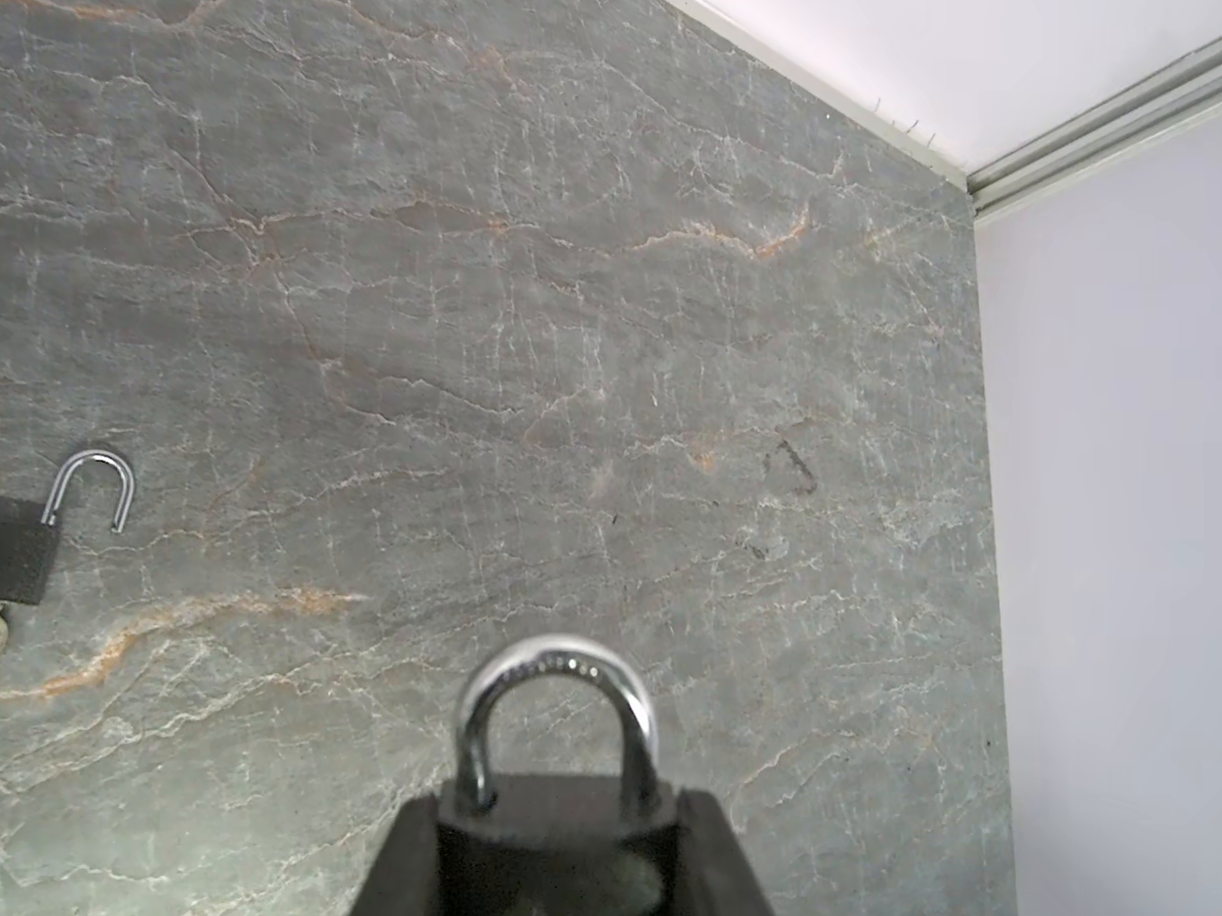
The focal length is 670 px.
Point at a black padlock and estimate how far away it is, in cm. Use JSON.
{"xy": [555, 847], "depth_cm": 7.7}
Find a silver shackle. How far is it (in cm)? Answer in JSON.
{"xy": [542, 655], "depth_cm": 8.3}
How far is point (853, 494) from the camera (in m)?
0.479
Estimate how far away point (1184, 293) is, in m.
0.505
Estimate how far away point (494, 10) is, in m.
0.400
